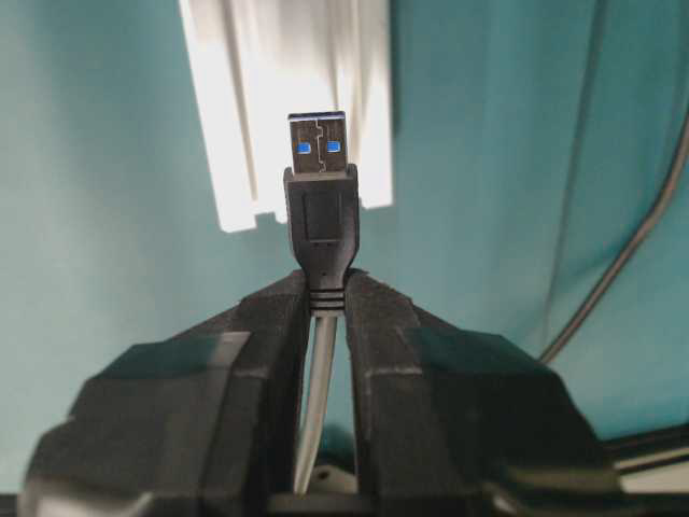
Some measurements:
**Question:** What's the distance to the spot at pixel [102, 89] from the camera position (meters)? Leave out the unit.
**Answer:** 0.223

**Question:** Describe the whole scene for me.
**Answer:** A pair of dark gripper fingers reaches in from the bottom and pinches a black-bodied connector with its metal end facing away. Behind it is a teal surface with a pale, ridged strip running up to the top edge. Another dark cable curves down the right side.

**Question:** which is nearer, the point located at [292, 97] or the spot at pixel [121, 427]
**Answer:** spot at pixel [121, 427]

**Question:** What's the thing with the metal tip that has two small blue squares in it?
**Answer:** A USB-A plug

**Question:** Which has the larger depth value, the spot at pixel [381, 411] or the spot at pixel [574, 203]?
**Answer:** spot at pixel [574, 203]

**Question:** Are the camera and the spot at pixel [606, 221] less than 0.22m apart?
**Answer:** no

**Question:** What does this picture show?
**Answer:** Two dark gripper fingers are holding a USB plug with a grey cable, above a teal surface with a white ridged part on it.

